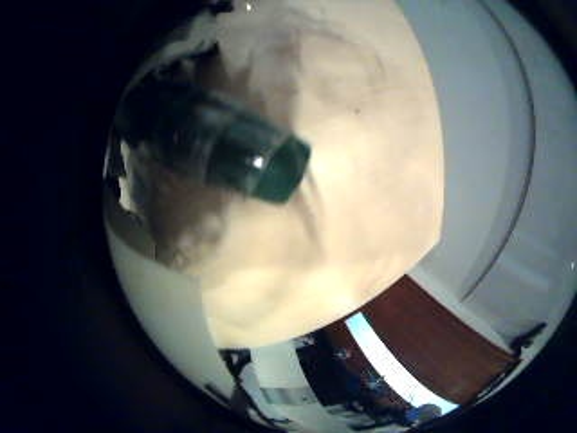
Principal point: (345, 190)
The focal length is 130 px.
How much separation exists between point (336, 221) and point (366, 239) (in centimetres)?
3.7

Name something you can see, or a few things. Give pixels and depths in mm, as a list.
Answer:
- worktop (343, 199): 90 mm
- wrap (267, 170): 38 mm

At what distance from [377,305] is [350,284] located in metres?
1.40

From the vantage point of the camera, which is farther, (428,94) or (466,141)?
(466,141)

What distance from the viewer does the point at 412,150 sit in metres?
0.11

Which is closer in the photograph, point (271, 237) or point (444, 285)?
point (271, 237)

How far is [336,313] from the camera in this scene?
130 millimetres

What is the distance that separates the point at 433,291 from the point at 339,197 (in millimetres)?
1446

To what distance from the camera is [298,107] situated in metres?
0.06

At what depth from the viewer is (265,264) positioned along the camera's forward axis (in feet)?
0.25

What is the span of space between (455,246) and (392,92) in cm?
97.7

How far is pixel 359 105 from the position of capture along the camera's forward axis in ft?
0.25

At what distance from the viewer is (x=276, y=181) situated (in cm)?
4.2

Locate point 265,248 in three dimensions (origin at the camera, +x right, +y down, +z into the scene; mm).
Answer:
(-52, 37, 74)

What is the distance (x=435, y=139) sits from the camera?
0.12m

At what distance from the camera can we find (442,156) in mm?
135

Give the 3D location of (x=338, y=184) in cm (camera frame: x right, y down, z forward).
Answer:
(-0.5, -0.4, 8.6)
